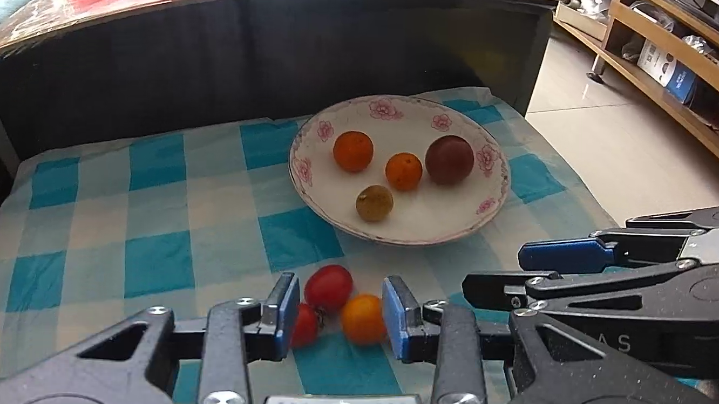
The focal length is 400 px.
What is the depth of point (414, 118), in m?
0.38
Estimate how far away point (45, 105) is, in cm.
30.7
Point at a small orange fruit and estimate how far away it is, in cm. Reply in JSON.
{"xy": [363, 319], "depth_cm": 22.8}
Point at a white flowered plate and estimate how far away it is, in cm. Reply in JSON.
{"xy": [491, 188], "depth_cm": 31.1}
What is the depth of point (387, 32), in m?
0.37
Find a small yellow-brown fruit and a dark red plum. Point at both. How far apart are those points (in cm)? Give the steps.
Small yellow-brown fruit: pixel (373, 203), depth ≈ 29.9 cm
Dark red plum: pixel (449, 159), depth ≈ 31.8 cm
Difference in the image plane ≈ 7.2 cm
Depth difference = 31.8 - 29.9 = 1.9 cm
Distance = √(difference in the image plane² + depth difference²) = √(7.2² + 1.9²) = 7.4 cm
